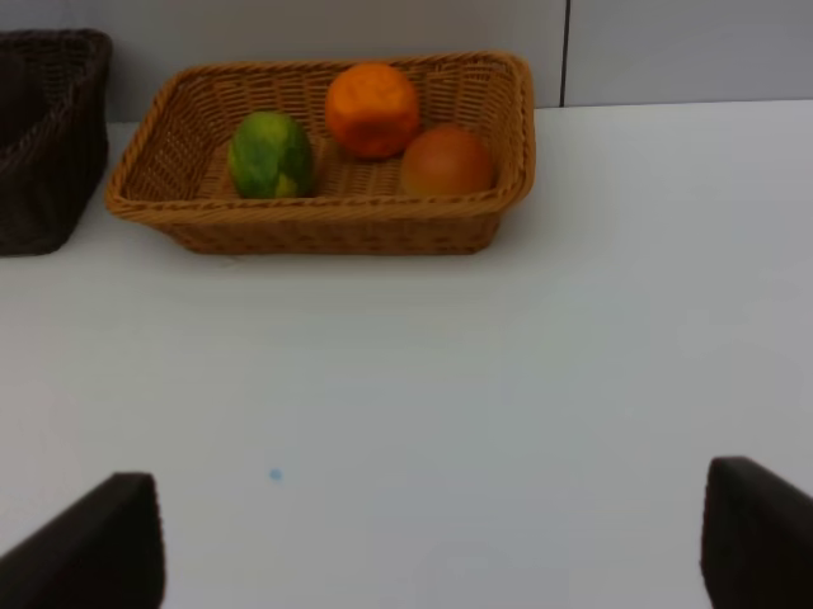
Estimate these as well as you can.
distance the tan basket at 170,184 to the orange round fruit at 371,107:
161 mm
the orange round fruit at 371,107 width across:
70 mm
